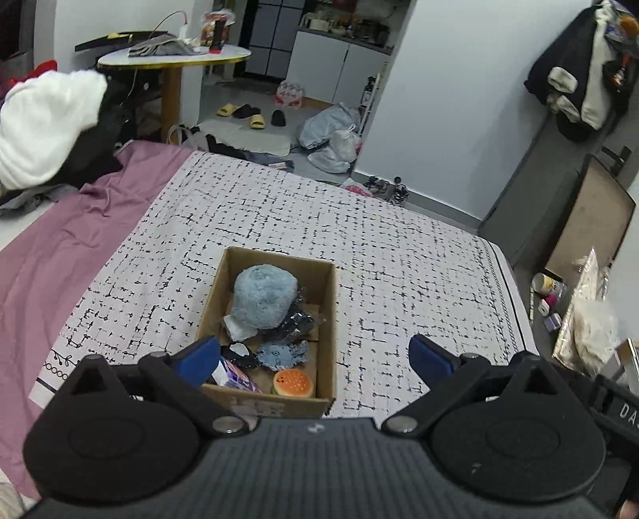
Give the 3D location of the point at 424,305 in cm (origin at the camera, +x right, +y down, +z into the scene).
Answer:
(20.9, 7.4, 54.0)

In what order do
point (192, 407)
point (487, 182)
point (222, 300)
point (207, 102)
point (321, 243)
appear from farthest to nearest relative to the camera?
point (207, 102) → point (487, 182) → point (321, 243) → point (222, 300) → point (192, 407)

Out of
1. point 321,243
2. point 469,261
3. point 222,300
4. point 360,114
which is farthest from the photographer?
point 360,114

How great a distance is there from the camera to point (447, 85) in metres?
1.193

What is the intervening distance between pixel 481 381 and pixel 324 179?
161.7cm

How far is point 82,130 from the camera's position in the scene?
471 millimetres

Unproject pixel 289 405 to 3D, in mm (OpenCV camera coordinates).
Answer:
(-26, 141, 278)

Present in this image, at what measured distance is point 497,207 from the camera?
1.558 m

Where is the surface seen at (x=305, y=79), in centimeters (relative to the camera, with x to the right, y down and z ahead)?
(-8.7, -170.5, 232.0)

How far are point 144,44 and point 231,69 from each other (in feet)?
8.296

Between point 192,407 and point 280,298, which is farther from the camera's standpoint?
point 280,298

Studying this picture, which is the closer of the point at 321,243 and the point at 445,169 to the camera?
the point at 321,243

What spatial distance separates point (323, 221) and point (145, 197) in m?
0.406

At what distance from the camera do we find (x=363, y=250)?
0.602 m

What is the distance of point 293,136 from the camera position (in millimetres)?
1910

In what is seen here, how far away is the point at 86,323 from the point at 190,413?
1.404 feet

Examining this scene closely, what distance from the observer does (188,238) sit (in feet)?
1.652

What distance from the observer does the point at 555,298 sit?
68.4cm

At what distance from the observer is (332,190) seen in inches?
28.80

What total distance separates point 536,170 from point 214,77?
9.916ft

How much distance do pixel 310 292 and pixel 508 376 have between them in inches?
14.64

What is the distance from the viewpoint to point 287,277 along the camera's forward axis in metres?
0.369

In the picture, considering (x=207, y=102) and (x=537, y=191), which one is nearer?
(x=537, y=191)
